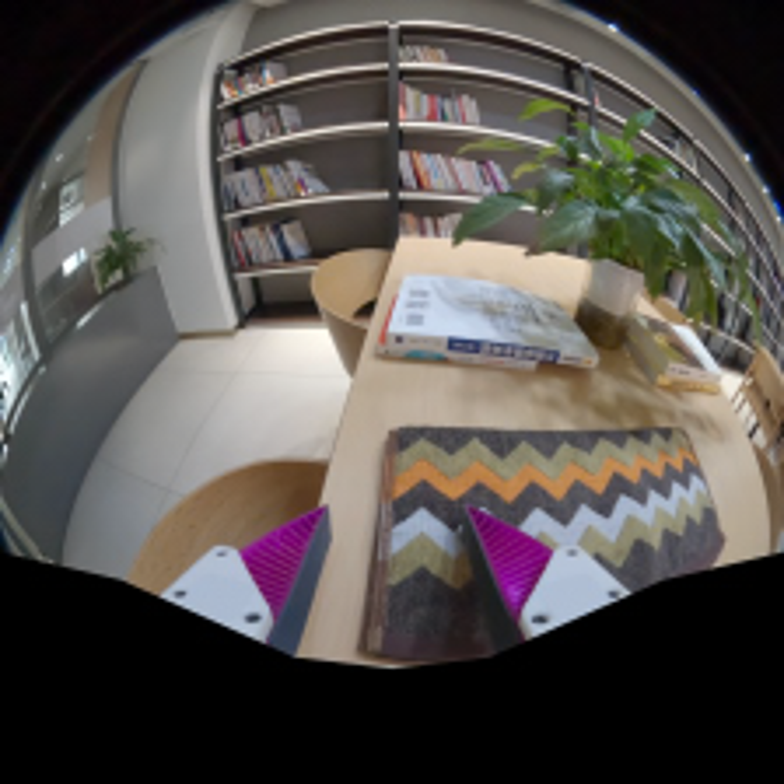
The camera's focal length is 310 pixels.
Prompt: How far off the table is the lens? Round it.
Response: It's 8 in up.

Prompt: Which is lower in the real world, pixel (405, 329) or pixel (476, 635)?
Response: Pixel (476, 635) is lower.

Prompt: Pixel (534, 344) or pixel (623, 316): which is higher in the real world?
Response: Pixel (623, 316) is higher.

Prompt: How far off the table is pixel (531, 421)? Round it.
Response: It's 0 in up.

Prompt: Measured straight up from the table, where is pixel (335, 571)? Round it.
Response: Its height is 0 in.

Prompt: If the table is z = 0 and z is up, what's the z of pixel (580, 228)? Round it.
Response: Its height is 7 in.

